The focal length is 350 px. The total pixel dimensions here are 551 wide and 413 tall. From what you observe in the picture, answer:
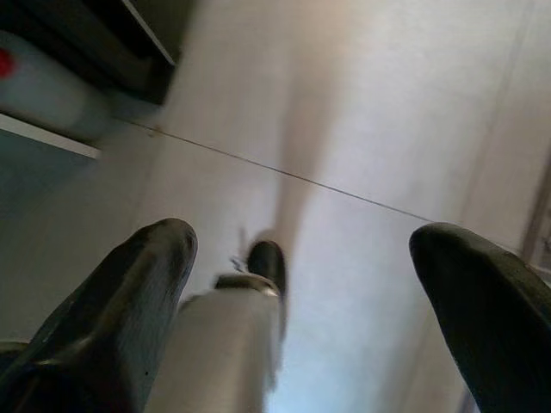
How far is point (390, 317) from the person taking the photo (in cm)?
63.3

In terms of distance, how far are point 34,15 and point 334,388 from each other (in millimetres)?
719

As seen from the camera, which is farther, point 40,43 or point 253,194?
point 253,194

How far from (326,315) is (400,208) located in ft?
0.791

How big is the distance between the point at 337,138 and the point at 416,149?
14.9 centimetres

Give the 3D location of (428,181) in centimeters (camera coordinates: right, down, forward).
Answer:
(28.6, -3.8, 64.3)

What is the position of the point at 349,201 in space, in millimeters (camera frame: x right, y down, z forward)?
(140, -1, 645)

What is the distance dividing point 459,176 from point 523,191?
122 mm

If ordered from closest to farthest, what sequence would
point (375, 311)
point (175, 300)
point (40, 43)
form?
point (175, 300), point (40, 43), point (375, 311)

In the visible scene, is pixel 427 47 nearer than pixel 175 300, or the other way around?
pixel 175 300

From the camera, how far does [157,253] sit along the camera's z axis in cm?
7.7

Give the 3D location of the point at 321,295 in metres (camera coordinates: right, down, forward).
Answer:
(0.087, 0.173, 0.642)

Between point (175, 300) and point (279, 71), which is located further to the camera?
point (279, 71)

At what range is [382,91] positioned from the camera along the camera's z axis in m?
0.650

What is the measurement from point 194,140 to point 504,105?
59.1 centimetres

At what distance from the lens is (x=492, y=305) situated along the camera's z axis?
6.9 cm

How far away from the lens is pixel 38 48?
1.559 feet

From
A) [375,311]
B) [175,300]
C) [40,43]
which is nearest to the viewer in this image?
[175,300]

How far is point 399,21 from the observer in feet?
2.149

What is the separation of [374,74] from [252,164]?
11.31 inches

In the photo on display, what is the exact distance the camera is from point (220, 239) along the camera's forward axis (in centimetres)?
65.9

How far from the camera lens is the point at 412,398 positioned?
62.9 cm

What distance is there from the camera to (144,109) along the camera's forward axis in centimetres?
68.3
